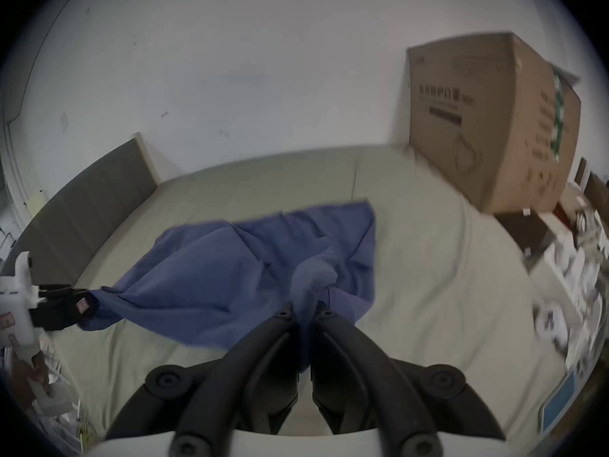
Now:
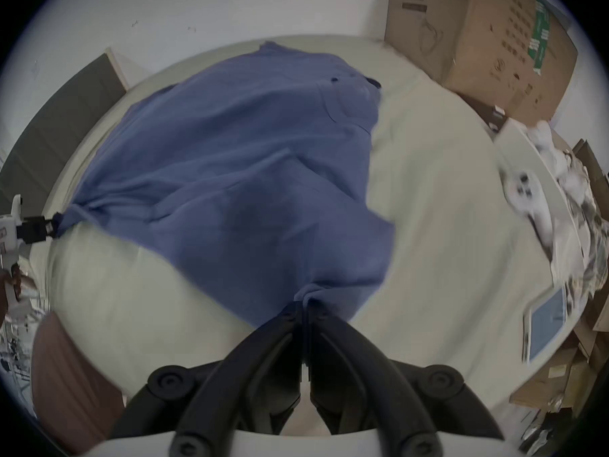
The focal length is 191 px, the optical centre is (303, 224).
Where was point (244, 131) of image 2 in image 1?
hidden
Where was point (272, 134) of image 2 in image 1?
hidden
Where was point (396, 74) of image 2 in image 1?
[451, 223]
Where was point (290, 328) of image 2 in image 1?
on the gripper
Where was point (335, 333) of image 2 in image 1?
on the gripper
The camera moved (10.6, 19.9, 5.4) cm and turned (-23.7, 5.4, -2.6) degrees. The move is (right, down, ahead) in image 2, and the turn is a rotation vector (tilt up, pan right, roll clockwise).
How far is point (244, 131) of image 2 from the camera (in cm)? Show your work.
Match in image 1: hidden, so can't triangulate
Estimated depth ≈ 19.2 cm
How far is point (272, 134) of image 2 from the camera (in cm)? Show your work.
Match in image 1: hidden, so can't triangulate
Estimated depth ≈ 19.1 cm
